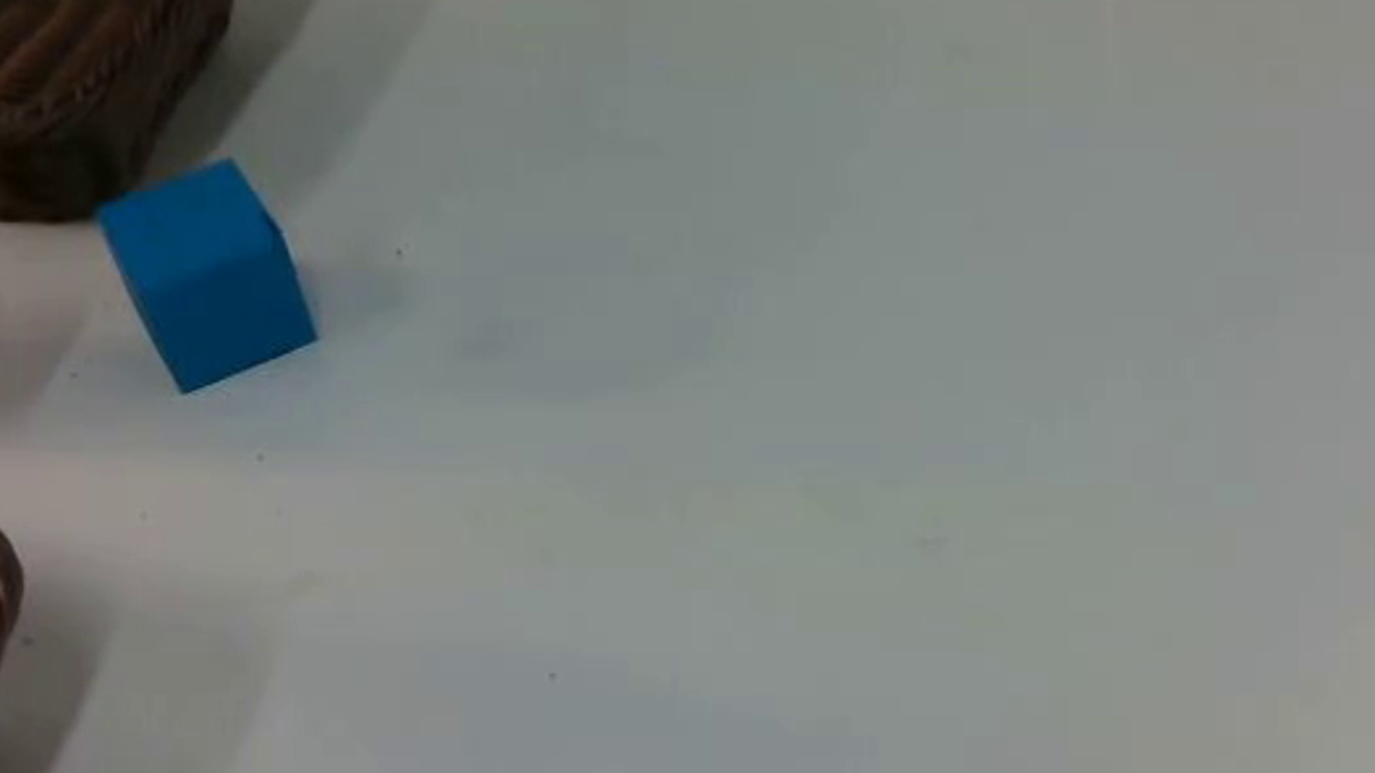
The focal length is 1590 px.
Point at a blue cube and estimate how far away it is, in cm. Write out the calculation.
Position in the image: (205, 260)
Edges: (171, 182), (249, 365)
Span in pixels = √((249 − 171)² + (365 − 182)²) = 199 px
True span ≈ 6.6 cm
Distance from the camera = focal length × true span / span in pixels = 1590 × 6.6 / 199 = 52.7 cm
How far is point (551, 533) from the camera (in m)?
0.50
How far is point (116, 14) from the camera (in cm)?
67.7
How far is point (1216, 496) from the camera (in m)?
0.50
